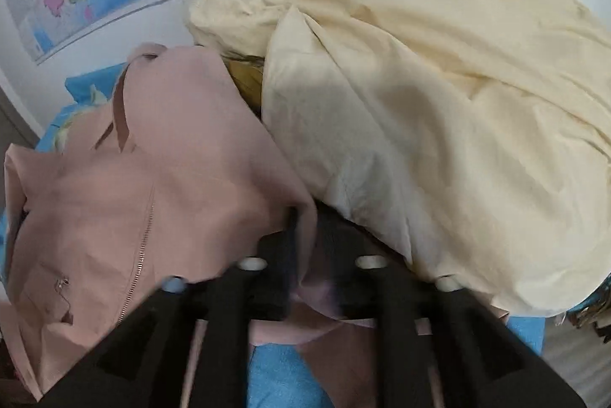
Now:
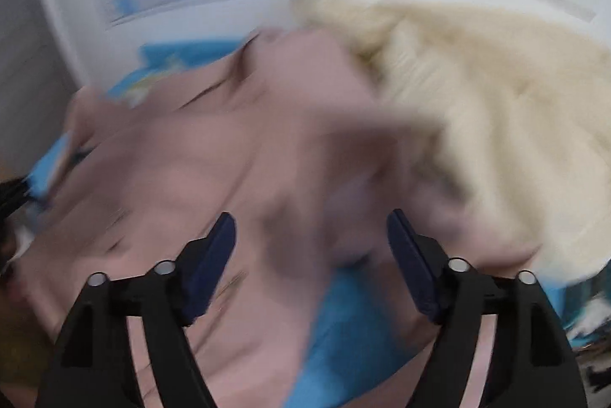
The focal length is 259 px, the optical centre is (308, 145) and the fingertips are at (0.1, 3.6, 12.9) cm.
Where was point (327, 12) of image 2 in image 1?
[203, 18]
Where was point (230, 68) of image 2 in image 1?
[115, 107]
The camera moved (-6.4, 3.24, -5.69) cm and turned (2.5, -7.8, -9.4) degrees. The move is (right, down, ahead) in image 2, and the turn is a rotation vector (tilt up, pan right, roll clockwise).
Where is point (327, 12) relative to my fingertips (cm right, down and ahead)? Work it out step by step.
In image 1: (203, 18)
Lens distortion: too large to triangulate
Depth ~ 25.6 cm
Right of the camera ~ 2.1 cm
Down from the camera ~ -14.4 cm
Offset = (right, down, depth) - fingertips = (2.1, -14.4, 25.6) - (0.1, 3.6, 12.9) = (2.0, -18.0, 12.7) cm
Between the fingers? no
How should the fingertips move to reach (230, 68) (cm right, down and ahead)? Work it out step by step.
In image 1: (115, 107)
Lens distortion: too large to triangulate
Depth ~ 30.8 cm
Right of the camera ~ -9.9 cm
Down from the camera ~ -9.6 cm
Offset = (right, down, depth) - fingertips = (-9.9, -9.6, 30.8) - (0.1, 3.6, 12.9) = (-10.0, -13.2, 17.9) cm
Between the fingers? no
